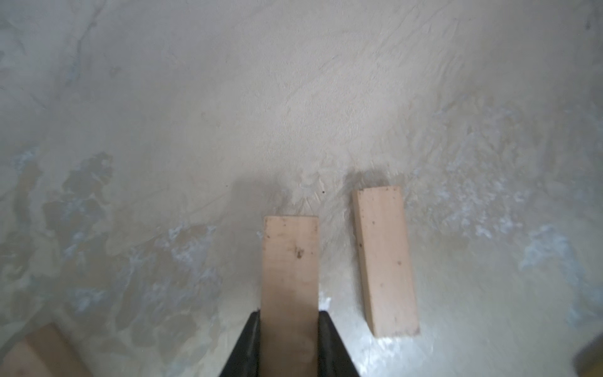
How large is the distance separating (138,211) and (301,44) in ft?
0.50

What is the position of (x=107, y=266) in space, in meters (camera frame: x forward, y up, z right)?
(0.138, -0.052, -0.119)

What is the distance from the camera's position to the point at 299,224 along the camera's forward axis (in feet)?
0.30

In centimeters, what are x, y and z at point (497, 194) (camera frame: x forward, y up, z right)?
(12.8, -0.7, 12.7)

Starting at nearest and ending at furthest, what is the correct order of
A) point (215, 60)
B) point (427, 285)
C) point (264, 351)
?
1. point (264, 351)
2. point (427, 285)
3. point (215, 60)

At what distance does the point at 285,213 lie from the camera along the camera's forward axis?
0.14m

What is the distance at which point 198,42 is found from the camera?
0.15 meters

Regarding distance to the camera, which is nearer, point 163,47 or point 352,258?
point 352,258

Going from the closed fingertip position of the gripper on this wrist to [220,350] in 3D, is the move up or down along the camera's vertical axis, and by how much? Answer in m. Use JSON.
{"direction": "down", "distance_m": 0.046}

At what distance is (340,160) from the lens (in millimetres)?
136

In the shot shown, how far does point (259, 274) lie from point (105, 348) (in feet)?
0.35

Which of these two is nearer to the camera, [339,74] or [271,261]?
[271,261]

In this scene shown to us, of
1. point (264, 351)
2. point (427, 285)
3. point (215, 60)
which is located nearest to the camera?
point (264, 351)

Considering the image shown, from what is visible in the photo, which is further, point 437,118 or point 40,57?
point 40,57

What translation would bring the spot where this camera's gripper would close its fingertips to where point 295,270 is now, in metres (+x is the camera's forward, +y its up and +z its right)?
(-0.004, 0.015, 0.003)

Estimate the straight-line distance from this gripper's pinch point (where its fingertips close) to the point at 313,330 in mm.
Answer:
14

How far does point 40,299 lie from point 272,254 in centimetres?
16.9

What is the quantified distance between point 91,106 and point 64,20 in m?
0.07

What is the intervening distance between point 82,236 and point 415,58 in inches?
9.73

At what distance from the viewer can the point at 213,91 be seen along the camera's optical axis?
5.71 inches

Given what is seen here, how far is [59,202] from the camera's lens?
144mm

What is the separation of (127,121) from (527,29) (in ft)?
0.89

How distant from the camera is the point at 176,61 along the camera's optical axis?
0.15 m

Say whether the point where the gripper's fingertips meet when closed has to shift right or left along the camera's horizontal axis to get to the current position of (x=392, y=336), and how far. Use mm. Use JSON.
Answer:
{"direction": "right", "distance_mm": 55}

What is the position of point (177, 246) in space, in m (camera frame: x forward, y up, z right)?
(0.137, -0.039, -0.072)

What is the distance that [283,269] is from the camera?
90 mm

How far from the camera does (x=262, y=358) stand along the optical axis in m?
0.09
